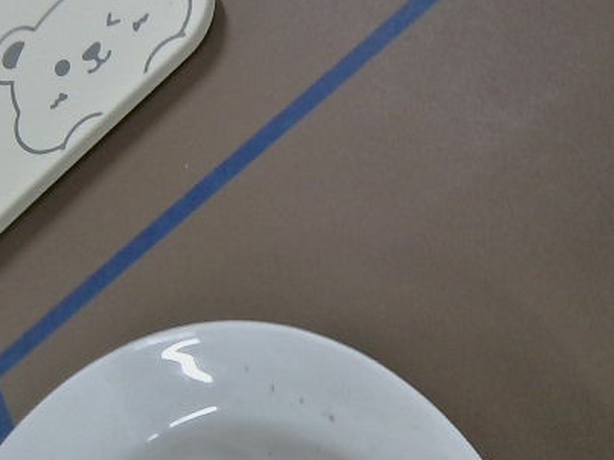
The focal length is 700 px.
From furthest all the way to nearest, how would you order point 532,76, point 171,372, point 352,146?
point 352,146 → point 532,76 → point 171,372

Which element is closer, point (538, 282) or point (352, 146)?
point (538, 282)

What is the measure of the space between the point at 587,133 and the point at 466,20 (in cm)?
7.3

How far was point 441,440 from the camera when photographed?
0.674 ft

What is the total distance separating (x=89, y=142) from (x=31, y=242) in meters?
0.06

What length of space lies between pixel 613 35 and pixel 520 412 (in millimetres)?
145

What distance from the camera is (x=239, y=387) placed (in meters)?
0.24

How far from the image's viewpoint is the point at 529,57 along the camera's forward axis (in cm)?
27.1

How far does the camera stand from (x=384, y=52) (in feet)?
0.98

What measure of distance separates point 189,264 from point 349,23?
0.13m

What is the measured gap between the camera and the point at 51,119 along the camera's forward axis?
36.2 cm

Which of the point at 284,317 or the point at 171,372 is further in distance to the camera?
the point at 284,317

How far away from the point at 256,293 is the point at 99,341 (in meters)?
0.07

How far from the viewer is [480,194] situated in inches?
10.22

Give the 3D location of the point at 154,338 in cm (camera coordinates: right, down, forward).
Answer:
(-5.3, 3.8, 25.0)

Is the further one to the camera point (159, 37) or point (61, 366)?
point (159, 37)

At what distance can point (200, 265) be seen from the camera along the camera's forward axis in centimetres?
29.9

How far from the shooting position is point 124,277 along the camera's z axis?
1.027 ft

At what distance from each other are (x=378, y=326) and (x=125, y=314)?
0.11m

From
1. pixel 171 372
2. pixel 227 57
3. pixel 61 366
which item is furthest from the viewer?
pixel 227 57

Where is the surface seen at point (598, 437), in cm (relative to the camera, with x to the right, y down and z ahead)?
(9.2, 6.6, 21.6)

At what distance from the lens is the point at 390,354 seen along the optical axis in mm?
252

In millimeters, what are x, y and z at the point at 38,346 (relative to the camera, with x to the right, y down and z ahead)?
(-118, 52, 319)
